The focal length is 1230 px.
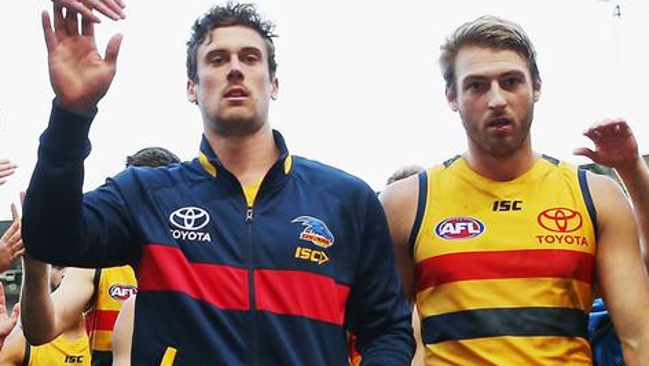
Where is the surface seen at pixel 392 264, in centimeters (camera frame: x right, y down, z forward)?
(19, 23, 351)

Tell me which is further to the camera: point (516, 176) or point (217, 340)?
point (516, 176)

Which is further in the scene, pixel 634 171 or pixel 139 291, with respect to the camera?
pixel 634 171

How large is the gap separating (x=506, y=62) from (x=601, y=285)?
77 centimetres

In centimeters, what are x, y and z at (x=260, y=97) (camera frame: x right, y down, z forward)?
(-18, -24, 347)

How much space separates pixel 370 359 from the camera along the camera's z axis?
11.0 ft

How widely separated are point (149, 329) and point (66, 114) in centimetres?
59

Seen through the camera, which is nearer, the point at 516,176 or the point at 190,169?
the point at 190,169

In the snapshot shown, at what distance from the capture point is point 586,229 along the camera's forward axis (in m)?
3.89

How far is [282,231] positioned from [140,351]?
18.9 inches

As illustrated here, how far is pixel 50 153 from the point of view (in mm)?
2959

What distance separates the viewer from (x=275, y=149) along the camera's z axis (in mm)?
3552

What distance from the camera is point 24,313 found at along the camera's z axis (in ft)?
13.6

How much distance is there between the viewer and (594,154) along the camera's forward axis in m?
4.05

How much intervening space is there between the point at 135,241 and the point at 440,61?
1.39m

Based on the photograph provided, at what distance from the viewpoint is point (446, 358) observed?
382cm

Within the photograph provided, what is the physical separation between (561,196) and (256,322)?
1.31 m

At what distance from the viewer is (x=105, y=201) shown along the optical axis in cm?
330

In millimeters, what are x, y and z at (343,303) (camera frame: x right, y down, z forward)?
(50, 325, 3329)

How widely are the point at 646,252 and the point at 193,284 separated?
1797 mm

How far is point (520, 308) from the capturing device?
3.78 metres
